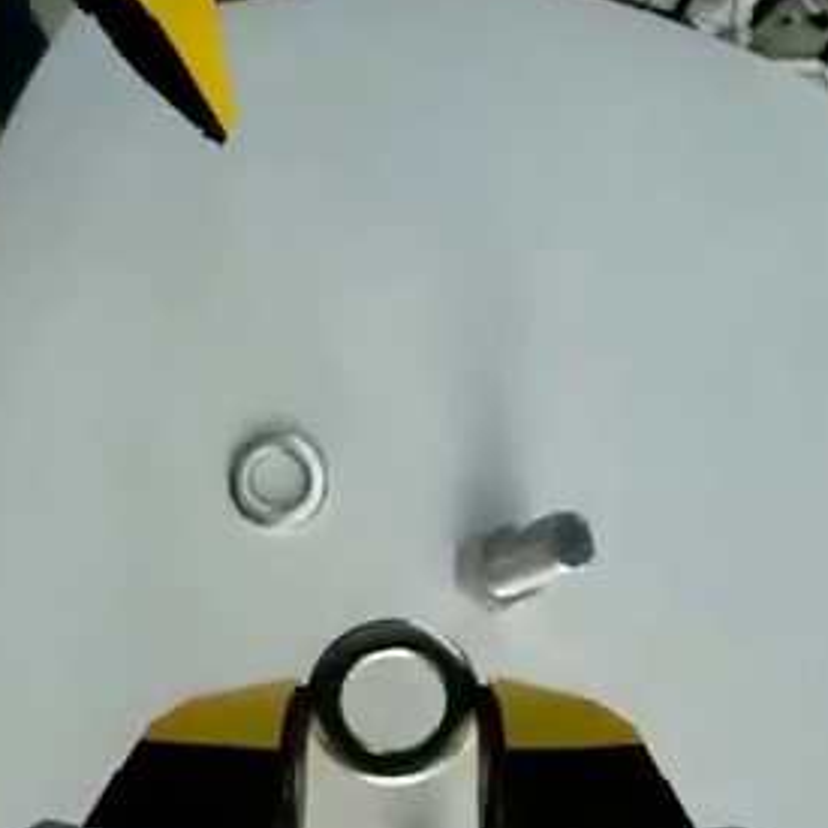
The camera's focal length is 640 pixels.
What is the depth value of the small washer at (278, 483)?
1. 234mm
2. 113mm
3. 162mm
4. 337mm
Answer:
1.
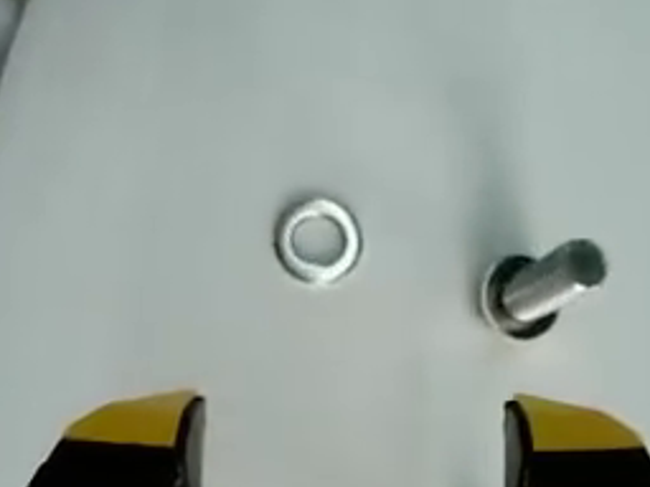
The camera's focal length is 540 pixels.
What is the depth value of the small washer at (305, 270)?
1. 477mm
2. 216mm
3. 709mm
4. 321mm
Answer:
2.
